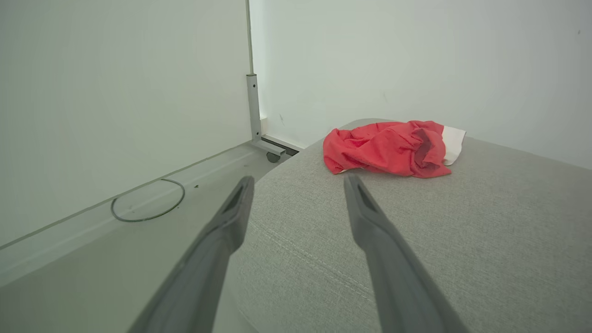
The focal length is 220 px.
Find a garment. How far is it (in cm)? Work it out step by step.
Location: (386, 147)
Edges: (323, 153), (445, 148)
Apparent size = √((445 - 323)² + (153 - 148)²) = 122 px
Physical size ≈ 18.0 cm
Distance = focal length × physical size / apparent size = 220 × 18.0 / 122 = 32.5 cm
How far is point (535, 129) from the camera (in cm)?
55.9
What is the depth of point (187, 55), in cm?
74.1
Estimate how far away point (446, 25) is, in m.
0.59
